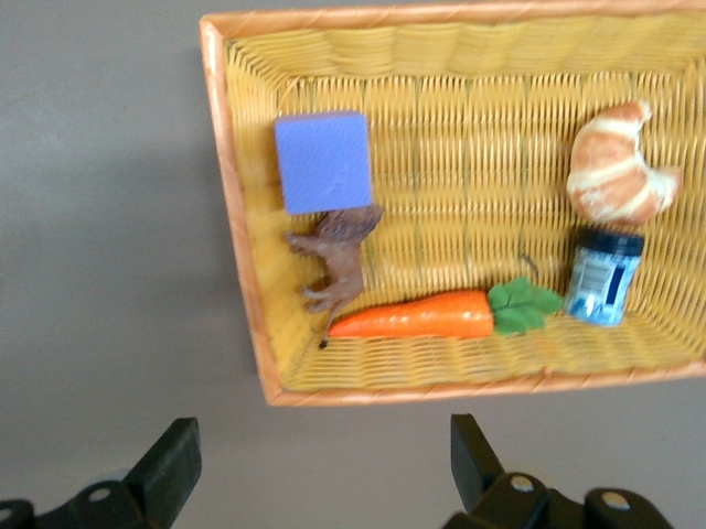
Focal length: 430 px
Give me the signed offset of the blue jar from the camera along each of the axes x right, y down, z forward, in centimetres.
(20.4, -0.4, 34.2)
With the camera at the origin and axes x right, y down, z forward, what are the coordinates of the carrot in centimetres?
(8.9, 4.0, 36.4)
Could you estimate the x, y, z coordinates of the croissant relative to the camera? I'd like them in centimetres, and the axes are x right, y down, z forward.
(19.5, -5.9, 32.0)
